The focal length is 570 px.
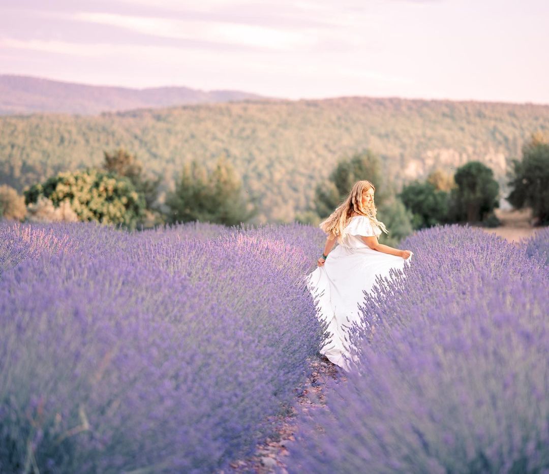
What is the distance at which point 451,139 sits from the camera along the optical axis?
6538cm

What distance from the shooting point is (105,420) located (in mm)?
1832

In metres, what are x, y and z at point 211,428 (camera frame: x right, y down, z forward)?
(-0.25, 0.74, 2.21)

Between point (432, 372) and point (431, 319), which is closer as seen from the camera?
point (432, 372)

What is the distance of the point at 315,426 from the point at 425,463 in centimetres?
91

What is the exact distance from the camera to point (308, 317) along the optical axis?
391 cm

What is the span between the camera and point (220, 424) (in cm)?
227

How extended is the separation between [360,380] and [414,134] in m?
71.0

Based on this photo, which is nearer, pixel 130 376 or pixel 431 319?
pixel 130 376

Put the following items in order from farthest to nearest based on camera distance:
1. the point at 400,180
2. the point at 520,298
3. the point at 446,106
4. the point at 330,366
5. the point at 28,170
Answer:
the point at 446,106, the point at 400,180, the point at 28,170, the point at 330,366, the point at 520,298

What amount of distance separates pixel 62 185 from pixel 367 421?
51.0 ft

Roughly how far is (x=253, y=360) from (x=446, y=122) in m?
73.5

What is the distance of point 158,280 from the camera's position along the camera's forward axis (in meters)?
2.85

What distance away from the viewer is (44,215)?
14.3m

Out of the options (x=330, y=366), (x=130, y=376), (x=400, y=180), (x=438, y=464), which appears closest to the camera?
(x=438, y=464)

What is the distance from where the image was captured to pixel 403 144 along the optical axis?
223ft

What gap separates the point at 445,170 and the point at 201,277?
51.7 meters

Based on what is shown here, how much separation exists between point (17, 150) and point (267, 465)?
181 ft

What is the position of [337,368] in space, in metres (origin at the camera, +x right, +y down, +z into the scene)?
(0.49, 1.01, 4.37)

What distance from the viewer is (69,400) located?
5.99 ft

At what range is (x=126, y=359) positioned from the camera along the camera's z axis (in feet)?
6.51

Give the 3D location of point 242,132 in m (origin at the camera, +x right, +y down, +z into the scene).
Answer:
(-4.18, -13.54, 73.56)

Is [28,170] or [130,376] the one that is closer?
[130,376]
